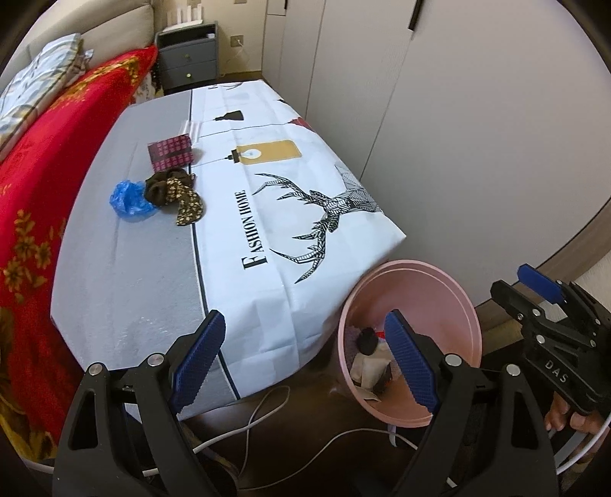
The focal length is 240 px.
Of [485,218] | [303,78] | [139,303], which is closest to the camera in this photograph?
[139,303]

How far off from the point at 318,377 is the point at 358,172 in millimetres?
548

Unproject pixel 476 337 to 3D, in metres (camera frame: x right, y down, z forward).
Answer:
(0.274, 0.141, 0.287)

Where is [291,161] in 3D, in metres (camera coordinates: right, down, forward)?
(-0.024, -0.145, 0.372)

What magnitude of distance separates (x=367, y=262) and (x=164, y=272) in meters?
0.249

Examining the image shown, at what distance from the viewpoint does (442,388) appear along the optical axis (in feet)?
0.198

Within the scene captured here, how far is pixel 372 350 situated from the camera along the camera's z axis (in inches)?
16.83

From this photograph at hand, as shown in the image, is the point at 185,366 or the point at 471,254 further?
the point at 471,254

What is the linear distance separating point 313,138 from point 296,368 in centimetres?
39.7

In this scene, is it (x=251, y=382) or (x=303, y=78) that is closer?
(x=251, y=382)

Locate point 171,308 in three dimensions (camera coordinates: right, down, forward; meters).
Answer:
(-0.148, 0.065, 0.221)

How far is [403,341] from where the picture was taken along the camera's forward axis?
0.300 ft

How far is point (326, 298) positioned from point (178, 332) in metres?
0.169

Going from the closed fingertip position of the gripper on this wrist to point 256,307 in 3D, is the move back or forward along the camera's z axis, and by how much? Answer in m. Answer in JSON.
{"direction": "forward", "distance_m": 0.109}

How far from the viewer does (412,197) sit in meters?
0.463

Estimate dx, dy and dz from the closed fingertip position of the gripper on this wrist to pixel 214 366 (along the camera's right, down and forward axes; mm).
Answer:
(-98, 90, 84)

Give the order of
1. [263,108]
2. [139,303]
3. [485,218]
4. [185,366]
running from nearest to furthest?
[185,366] → [139,303] → [485,218] → [263,108]

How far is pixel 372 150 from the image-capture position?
1.791 feet

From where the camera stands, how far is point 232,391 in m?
0.224

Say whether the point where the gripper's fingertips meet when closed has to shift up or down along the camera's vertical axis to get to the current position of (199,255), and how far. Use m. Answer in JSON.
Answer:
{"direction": "up", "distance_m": 0.027}

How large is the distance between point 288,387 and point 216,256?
36.0cm

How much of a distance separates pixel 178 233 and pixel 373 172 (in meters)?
0.485

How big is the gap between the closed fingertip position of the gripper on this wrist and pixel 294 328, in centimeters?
13.1

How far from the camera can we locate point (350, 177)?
37.7 cm

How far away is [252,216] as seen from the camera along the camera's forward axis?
300 mm

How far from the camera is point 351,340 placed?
426mm

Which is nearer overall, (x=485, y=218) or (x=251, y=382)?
(x=251, y=382)
